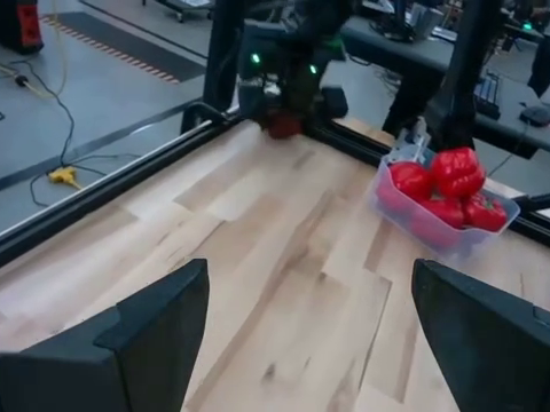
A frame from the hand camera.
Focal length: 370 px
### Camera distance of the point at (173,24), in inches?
153.4 in

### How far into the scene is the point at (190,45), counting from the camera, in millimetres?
3558 mm

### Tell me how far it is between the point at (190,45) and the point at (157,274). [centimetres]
360.5 cm

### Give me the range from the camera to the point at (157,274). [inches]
16.0 in

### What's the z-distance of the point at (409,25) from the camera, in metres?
1.002 m

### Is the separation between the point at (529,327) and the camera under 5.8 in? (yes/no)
yes

